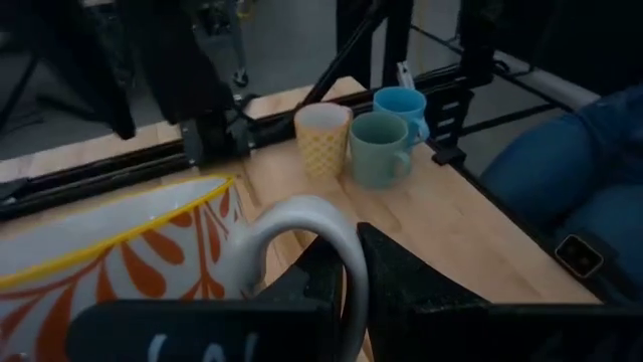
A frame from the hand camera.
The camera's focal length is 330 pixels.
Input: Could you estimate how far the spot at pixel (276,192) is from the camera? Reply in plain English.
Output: The spot at pixel (276,192) appears at a camera distance of 53.5 cm.
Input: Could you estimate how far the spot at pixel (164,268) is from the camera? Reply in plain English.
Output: The spot at pixel (164,268) appears at a camera distance of 7.7 cm.
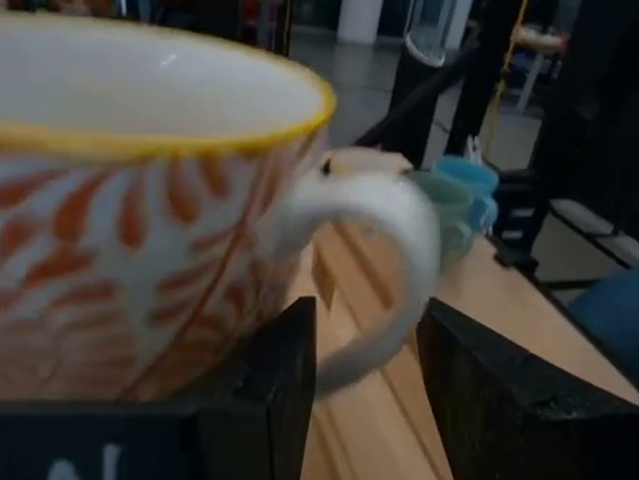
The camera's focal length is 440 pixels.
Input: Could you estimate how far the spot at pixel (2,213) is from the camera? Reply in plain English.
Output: The spot at pixel (2,213) appears at a camera distance of 6.2 cm.
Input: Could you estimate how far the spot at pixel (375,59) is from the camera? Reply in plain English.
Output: The spot at pixel (375,59) appears at a camera distance of 498.3 cm.
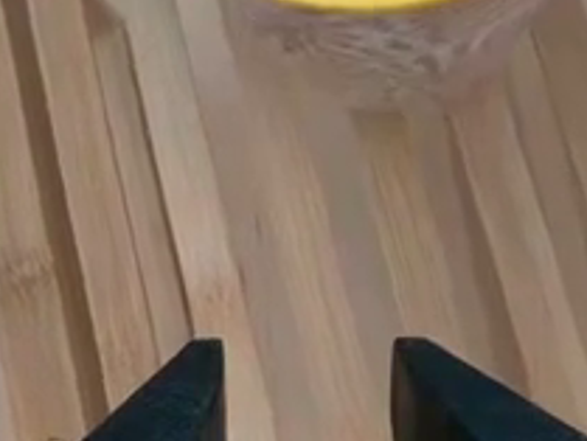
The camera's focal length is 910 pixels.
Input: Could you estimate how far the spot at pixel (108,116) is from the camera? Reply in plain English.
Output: The spot at pixel (108,116) appears at a camera distance of 26.3 cm.
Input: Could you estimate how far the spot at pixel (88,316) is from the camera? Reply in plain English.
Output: The spot at pixel (88,316) appears at a camera distance of 25.4 cm.
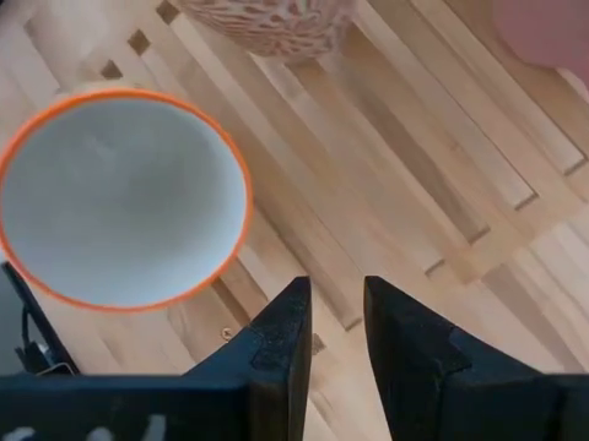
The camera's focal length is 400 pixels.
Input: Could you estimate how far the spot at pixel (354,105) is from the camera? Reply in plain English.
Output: The spot at pixel (354,105) appears at a camera distance of 21.7 cm.
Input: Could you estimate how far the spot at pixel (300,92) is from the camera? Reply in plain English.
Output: The spot at pixel (300,92) appears at a camera distance of 22.5 cm.
